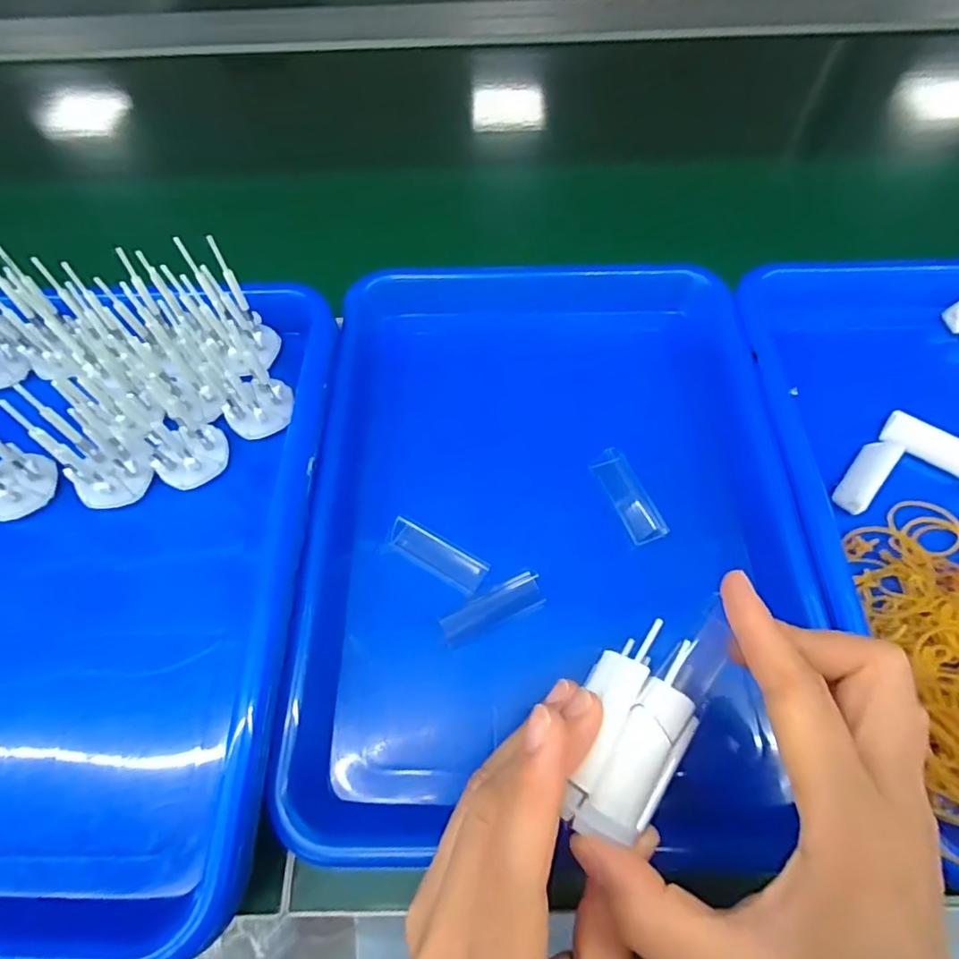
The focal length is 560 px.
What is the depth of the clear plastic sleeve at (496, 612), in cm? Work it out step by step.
Edges: (442, 634), (538, 583)
True size ≈ 5.6 cm
Size in pixels = √((538 - 442)² + (634 - 583)²) = 109 px
Distance = focal length · true size / size in pixels = 560 · 5.6 / 109 = 28.8 cm
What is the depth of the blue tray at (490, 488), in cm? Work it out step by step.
Edges: (667, 266), (667, 863)
True size ≈ 32.7 cm
Size in pixels = 863 - 266 = 597 px
Distance = focal length · true size / size in pixels = 560 · 32.7 / 597 = 30.7 cm
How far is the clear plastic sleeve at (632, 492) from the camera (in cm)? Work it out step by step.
Edges: (605, 451), (656, 539)
True size ≈ 5.9 cm
Size in pixels = √((656 - 605)² + (539 - 451)²) = 102 px
Distance = focal length · true size / size in pixels = 560 · 5.9 / 102 = 32.4 cm
